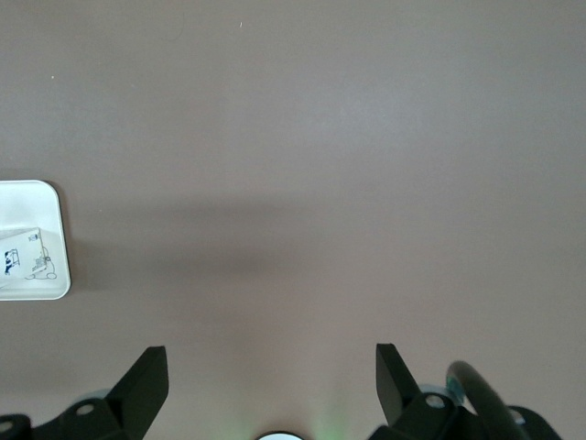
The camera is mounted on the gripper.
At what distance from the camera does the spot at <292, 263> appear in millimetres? About 636 millimetres
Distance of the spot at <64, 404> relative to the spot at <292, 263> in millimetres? About 547 millimetres
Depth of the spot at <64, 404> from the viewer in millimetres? About 704 millimetres
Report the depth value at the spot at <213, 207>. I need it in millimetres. About 621 millimetres
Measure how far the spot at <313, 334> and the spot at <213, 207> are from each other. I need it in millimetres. About 296 millimetres
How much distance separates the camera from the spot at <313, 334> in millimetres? About 661 millimetres
